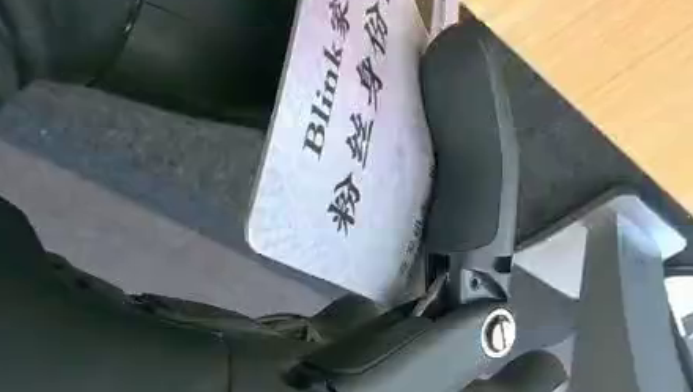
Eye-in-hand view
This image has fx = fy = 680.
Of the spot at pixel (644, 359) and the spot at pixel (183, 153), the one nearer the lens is the spot at pixel (644, 359).
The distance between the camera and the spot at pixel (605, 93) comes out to 28 cm.
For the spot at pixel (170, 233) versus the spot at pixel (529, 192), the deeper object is the spot at pixel (170, 233).
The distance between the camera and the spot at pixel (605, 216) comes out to 145 cm.
